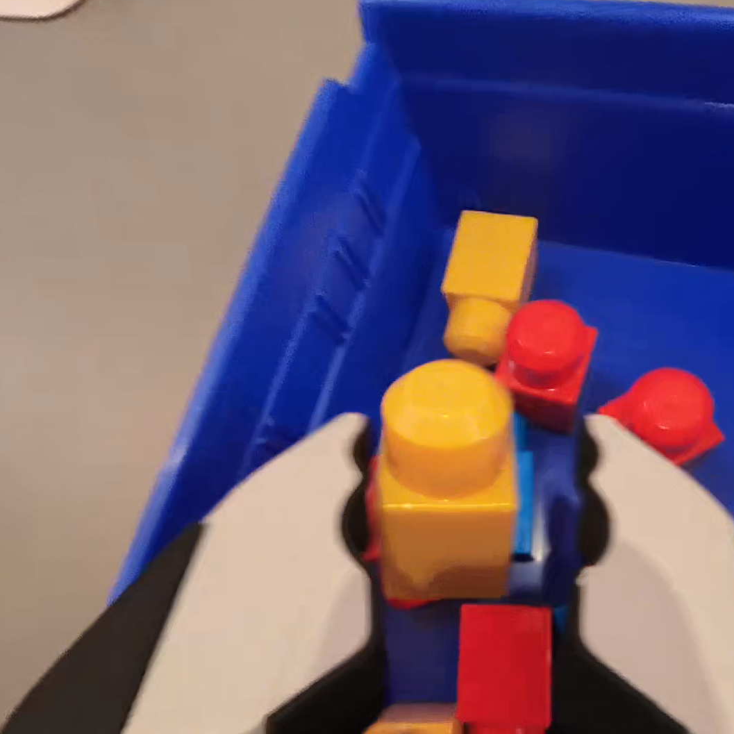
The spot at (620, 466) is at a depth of 3.9 inches.
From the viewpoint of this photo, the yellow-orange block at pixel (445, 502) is 4.3 inches away.
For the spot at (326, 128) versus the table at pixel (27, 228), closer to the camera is the spot at (326, 128).
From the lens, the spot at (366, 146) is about 8.5 inches away.
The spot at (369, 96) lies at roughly 8.3 inches from the camera.
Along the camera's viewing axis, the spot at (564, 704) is 2.7 inches out.
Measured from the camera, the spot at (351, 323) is 8.7 inches away.
